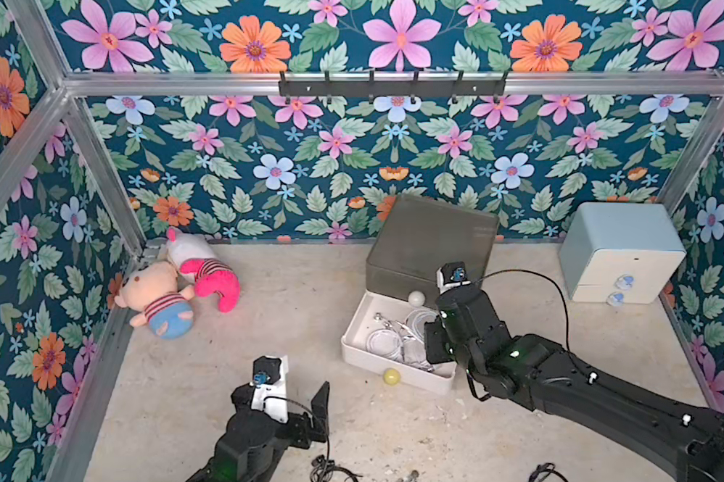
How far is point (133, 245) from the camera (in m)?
1.243
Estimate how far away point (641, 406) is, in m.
0.511
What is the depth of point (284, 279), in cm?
116.3
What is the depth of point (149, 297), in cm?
104.3
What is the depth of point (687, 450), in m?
0.465
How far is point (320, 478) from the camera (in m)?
0.884
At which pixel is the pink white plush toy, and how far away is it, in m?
(196, 259), 1.062 m
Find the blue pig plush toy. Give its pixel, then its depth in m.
(151, 287), 1.052 m
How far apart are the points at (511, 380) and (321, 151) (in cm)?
66.1
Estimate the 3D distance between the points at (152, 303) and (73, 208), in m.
0.241
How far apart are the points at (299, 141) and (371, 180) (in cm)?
17.4
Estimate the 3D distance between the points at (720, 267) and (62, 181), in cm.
126.1
